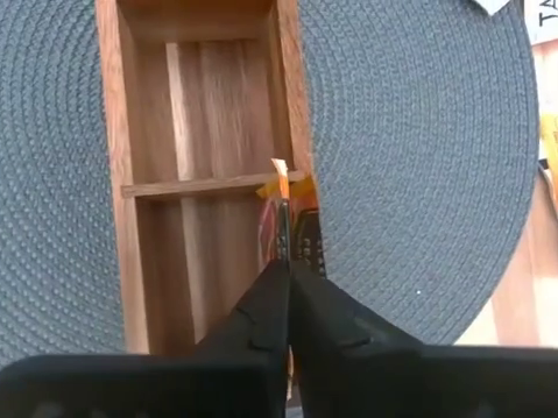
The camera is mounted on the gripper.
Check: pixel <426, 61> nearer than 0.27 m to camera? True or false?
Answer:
true
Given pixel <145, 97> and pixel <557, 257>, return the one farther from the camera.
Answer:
Pixel <557, 257> is the more distant one.
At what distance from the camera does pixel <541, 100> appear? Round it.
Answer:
Its depth is about 0.23 m.
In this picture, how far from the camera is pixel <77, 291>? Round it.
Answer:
Looks like 0.18 m.
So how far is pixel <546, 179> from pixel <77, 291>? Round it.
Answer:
It comes to 0.26 m.
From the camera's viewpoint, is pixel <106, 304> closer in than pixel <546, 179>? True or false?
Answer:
true
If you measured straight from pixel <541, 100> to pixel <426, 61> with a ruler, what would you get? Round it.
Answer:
The distance is about 0.07 m.
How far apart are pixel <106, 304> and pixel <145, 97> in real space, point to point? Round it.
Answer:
Close to 0.10 m.
